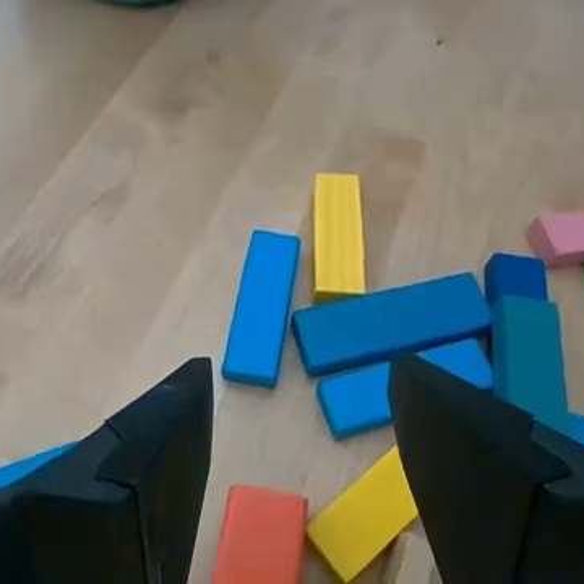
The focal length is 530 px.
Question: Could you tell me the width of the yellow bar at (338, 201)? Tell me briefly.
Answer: Probably around 2.3 cm.

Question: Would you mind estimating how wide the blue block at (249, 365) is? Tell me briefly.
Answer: Best guess: 2.4 cm.

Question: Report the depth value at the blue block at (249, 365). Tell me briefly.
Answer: About 22.8 cm.

